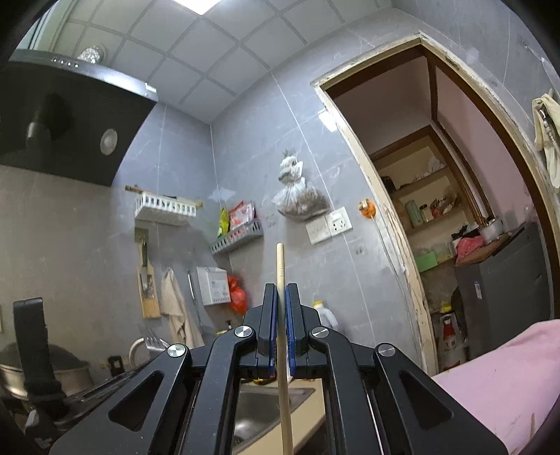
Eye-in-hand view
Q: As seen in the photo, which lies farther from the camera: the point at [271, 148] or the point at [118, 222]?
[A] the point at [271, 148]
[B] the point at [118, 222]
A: [A]
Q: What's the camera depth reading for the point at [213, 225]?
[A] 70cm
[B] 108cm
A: [B]
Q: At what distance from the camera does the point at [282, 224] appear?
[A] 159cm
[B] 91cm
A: [B]
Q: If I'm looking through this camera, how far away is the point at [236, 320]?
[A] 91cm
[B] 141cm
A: [A]
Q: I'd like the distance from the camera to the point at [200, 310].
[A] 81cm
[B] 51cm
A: [A]
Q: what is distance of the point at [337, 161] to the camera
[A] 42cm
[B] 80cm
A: [B]
